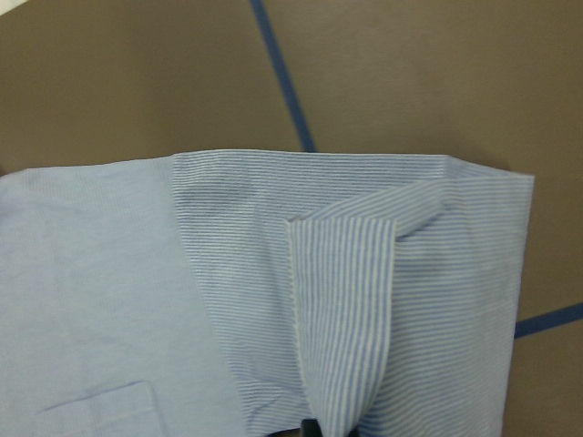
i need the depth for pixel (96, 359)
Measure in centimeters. 33.8 cm
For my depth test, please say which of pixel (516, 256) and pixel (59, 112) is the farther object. pixel (59, 112)
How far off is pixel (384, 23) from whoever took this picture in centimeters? 31.2 cm
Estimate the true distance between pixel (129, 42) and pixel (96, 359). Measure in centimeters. 26.6 cm
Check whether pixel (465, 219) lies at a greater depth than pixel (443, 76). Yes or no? no
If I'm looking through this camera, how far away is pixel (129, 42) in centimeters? 36.1 cm
